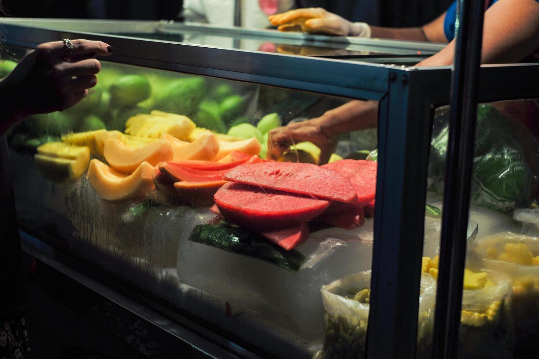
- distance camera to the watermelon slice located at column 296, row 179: 3.8 feet
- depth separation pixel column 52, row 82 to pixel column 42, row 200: 1.3 feet
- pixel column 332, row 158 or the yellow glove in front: pixel column 332, row 158
